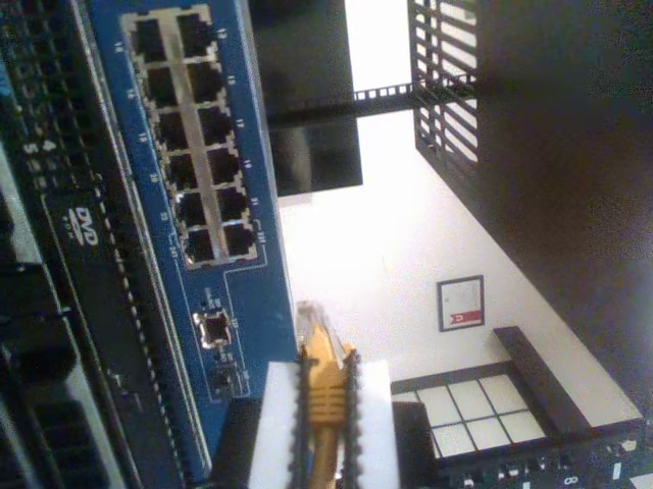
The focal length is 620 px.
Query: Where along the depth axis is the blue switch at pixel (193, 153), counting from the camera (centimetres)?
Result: 21.1cm.
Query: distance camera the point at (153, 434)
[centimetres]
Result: 24.3cm.
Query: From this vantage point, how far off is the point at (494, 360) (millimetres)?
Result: 3267mm.
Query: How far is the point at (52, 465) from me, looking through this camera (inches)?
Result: 9.2in.
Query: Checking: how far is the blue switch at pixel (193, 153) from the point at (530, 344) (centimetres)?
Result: 327.3cm.
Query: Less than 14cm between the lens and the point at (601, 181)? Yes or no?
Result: No.
